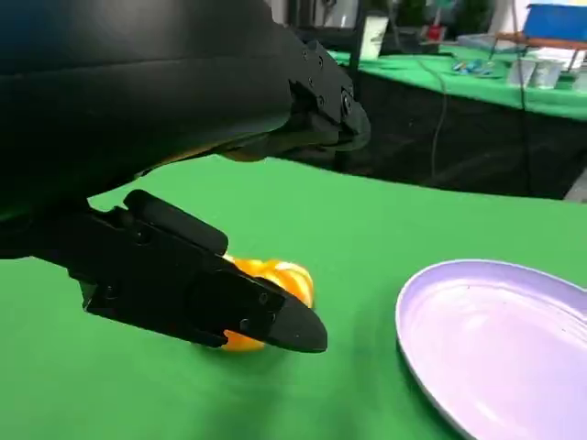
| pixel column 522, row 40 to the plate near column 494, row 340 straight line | 93.4 cm |
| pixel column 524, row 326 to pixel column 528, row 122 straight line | 73.6 cm |
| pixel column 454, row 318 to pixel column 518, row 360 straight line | 5.2 cm |
